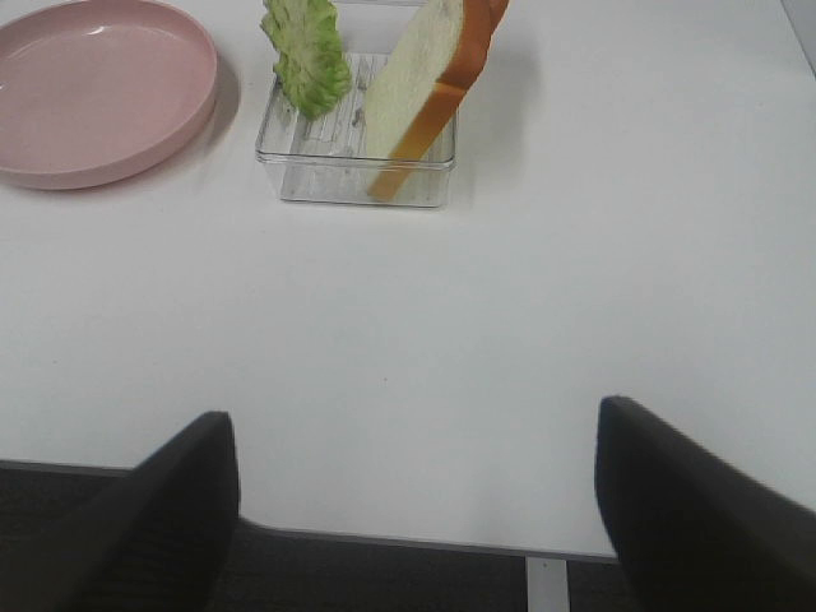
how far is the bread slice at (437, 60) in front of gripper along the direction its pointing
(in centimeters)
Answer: 30.5 cm
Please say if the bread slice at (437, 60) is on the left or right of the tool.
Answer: right
